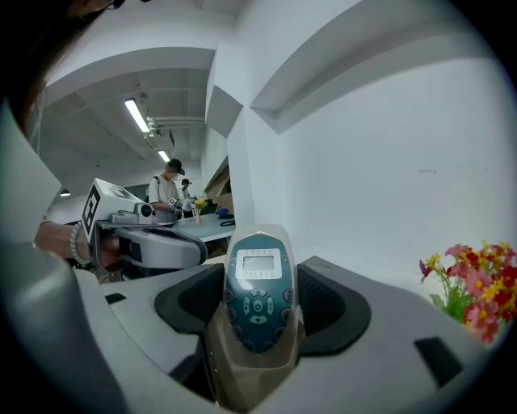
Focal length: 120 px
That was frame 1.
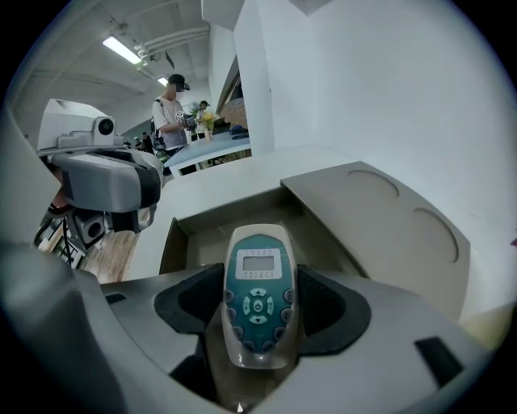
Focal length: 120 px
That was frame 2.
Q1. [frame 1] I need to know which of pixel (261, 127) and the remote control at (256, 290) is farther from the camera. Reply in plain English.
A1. Depth comparison of pixel (261, 127) and the remote control at (256, 290): the farther is pixel (261, 127).

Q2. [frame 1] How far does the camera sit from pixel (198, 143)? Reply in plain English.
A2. Pixel (198, 143) has a depth from the camera of 3.782 metres.

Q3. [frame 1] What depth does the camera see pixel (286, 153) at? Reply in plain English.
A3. The estimated depth of pixel (286, 153) from the camera is 0.597 metres.

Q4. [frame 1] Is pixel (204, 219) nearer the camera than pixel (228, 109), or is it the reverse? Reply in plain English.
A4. Comparing how far pixel (204, 219) and pixel (228, 109) are from the camera, the nearer is pixel (228, 109).

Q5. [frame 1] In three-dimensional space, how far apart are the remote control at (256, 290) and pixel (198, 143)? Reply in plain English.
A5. From the remote control at (256, 290) to pixel (198, 143) it is 4.857 metres.

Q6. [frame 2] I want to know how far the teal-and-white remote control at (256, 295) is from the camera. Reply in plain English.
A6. From where the picture was taken, the teal-and-white remote control at (256, 295) is about 0.073 metres away.

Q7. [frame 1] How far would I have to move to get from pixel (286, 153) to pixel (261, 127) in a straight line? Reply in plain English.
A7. distance from pixel (286, 153) to pixel (261, 127) is roughly 0.197 metres

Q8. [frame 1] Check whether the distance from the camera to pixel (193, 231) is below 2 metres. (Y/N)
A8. Y

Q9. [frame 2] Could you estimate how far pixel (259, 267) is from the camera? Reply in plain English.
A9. In camera coordinates, pixel (259, 267) has a depth of 0.086 metres.

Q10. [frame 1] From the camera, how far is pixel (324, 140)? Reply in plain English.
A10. The camera depth at pixel (324, 140) is 0.400 metres.

